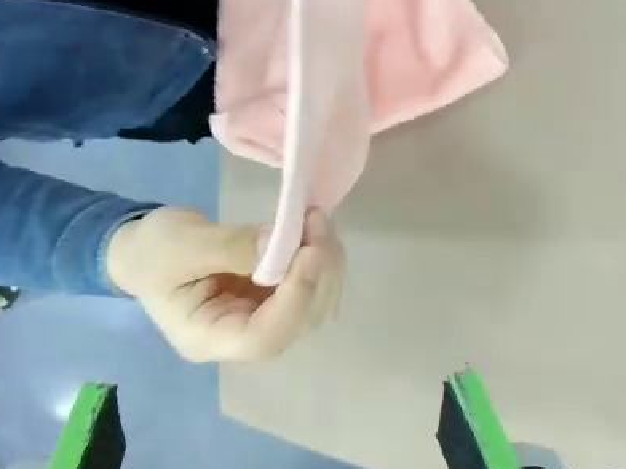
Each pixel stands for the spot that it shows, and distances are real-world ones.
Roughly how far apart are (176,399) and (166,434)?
216 mm

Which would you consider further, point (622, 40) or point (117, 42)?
point (117, 42)

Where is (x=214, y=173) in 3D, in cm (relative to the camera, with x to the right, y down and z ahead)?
(-32.5, -20.4, 189.5)

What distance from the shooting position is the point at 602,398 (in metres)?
0.551

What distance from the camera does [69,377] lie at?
262.0 centimetres

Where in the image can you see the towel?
(326, 16)

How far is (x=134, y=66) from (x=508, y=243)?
1.485 feet

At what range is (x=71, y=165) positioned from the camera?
2.297 meters

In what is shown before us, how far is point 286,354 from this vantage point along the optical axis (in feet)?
2.464

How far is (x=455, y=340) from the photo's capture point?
0.627m

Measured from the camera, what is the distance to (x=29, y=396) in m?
2.907

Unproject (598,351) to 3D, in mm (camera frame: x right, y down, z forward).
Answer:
(298, 122, 547)

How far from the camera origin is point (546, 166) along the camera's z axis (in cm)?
54.4

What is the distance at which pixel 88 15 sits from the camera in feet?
1.760

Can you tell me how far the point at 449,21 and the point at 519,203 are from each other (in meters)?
0.200

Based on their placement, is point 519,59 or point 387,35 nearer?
point 519,59

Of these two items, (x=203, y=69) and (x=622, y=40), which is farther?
(x=203, y=69)

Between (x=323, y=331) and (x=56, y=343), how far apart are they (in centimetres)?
232.7
